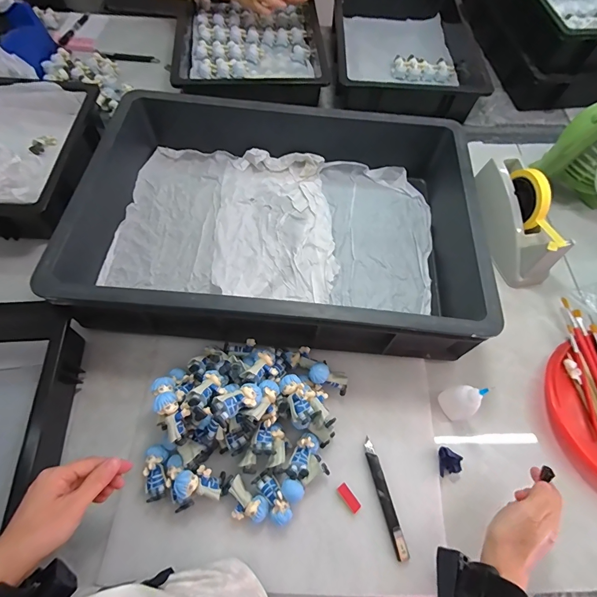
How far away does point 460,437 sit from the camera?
1.577ft

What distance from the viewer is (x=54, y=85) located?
2.075ft

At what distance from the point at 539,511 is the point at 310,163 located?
61.4 cm

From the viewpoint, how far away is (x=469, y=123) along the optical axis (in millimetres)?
784

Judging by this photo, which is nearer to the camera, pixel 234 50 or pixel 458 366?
pixel 458 366

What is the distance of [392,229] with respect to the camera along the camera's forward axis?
64.0 cm

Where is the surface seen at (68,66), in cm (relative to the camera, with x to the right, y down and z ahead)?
(-50.9, -51.4, 77.2)

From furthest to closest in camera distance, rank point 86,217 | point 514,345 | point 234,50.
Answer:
1. point 234,50
2. point 514,345
3. point 86,217

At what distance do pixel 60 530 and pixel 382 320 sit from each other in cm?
38.0

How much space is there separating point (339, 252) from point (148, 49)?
29.14 inches

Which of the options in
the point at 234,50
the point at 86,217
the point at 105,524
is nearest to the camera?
the point at 105,524

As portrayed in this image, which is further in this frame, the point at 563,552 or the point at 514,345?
the point at 514,345

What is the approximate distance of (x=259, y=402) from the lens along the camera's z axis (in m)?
0.418

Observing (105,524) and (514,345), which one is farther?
(514,345)

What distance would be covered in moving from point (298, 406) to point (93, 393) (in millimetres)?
298

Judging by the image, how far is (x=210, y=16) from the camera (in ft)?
2.728

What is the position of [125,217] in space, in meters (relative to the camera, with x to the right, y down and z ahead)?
(-0.294, -0.138, 0.593)

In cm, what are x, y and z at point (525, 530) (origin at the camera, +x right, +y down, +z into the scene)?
(22.3, 22.8, 34.2)

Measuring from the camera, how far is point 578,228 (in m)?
0.669

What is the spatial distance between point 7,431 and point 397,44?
1107mm

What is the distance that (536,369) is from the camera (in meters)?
0.537

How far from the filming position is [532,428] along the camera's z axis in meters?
0.492

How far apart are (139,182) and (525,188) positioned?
2.190 feet
